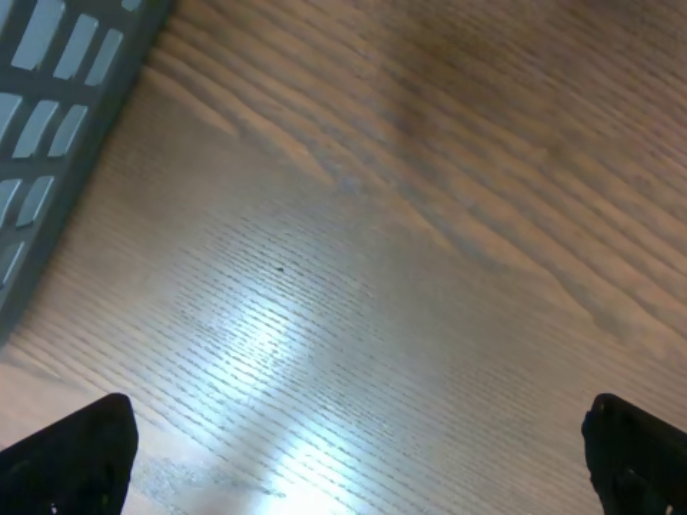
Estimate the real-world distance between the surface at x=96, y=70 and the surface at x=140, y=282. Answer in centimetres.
It's about 12.1 centimetres.

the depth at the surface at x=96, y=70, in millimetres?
The camera is 204 millimetres from the surface at x=96, y=70.

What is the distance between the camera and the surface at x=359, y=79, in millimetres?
The depth is 246 millimetres.

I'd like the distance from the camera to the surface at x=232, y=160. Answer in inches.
Around 10.2 inches.

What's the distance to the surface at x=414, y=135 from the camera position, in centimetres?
Estimated at 24.8 centimetres.

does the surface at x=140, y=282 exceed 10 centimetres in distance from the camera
Yes.

